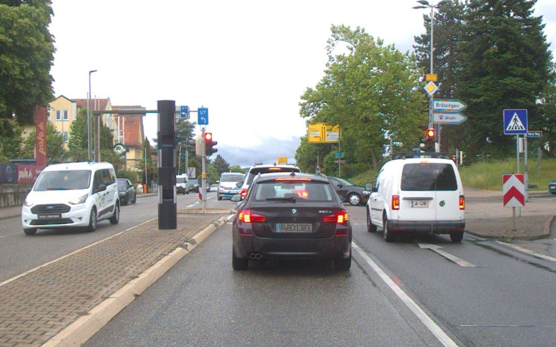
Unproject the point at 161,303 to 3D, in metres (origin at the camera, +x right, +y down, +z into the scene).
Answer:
(-1.37, 1.46, 8.46)

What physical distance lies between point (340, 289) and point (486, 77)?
5928 centimetres

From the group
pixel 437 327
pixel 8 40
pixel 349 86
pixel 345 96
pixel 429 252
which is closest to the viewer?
pixel 437 327

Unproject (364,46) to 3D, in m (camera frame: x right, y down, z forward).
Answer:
(7.19, -10.06, 59.24)

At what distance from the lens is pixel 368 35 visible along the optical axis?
60.9m

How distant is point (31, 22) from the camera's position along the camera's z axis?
42.0 m

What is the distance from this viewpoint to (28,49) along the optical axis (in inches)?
1636

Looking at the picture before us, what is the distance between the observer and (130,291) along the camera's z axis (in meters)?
8.51

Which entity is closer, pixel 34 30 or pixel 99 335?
pixel 99 335

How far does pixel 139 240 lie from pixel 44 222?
5.12 meters

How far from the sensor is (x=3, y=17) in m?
40.6

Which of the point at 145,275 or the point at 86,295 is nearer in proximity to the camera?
the point at 86,295

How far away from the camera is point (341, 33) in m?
60.8

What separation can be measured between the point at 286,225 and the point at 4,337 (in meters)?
4.83

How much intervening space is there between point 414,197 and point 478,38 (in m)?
53.5

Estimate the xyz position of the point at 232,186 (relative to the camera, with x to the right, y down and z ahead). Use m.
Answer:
(-2.76, 0.74, 43.21)

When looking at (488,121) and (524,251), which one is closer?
(524,251)

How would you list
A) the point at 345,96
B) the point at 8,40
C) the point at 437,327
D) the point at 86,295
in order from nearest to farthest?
the point at 437,327
the point at 86,295
the point at 8,40
the point at 345,96

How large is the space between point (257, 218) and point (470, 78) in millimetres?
60328

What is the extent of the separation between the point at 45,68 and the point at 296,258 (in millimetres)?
36739

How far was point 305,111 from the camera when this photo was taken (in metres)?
64.2

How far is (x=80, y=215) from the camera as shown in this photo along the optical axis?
18751 millimetres

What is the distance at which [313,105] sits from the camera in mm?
62810
